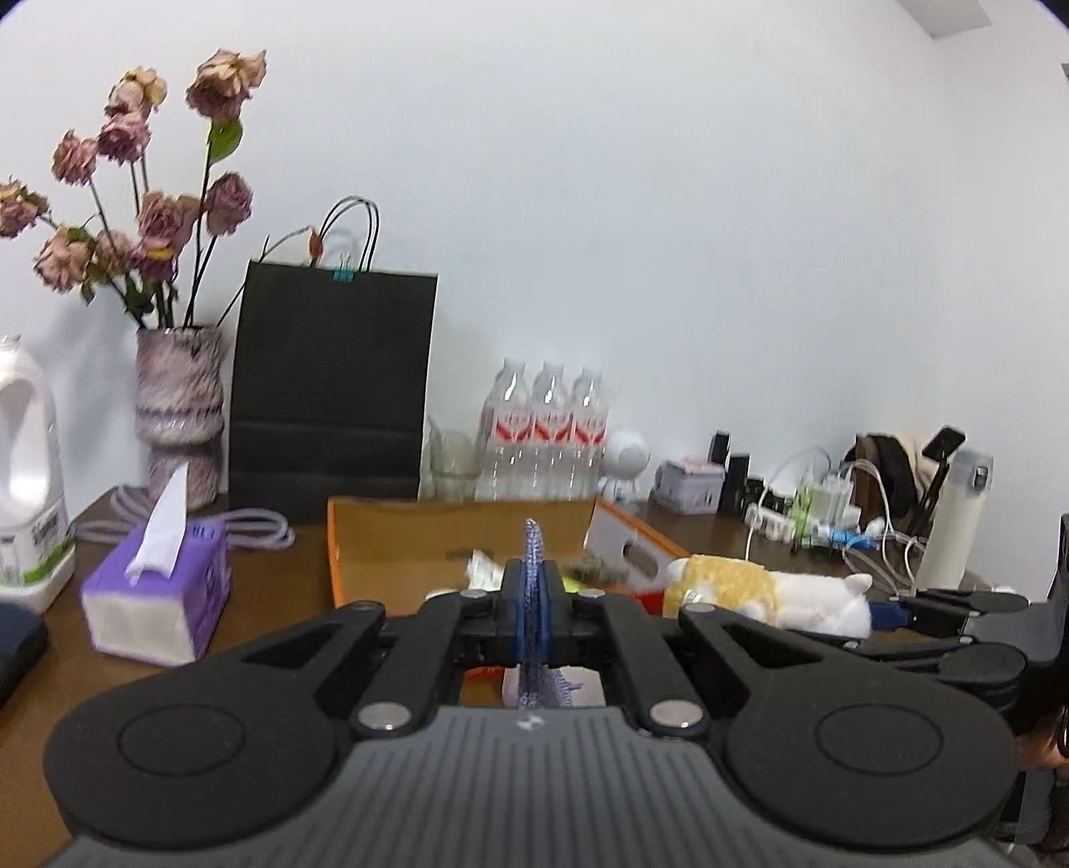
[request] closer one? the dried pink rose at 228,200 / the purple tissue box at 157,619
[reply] Of the dried pink rose at 228,200 and the purple tissue box at 157,619, the one in front from the camera's view is the purple tissue box.
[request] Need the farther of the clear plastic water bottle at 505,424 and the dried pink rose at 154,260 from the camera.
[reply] Comparing how far the clear plastic water bottle at 505,424 and the dried pink rose at 154,260 are from the camera, the farther is the clear plastic water bottle.
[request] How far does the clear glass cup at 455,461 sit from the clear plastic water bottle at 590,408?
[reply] The segment joining the clear plastic water bottle at 590,408 and the clear glass cup at 455,461 has a length of 225 millimeters.
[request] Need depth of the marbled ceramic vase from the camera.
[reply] From the viewpoint of this photo, the marbled ceramic vase is 510 millimeters away.
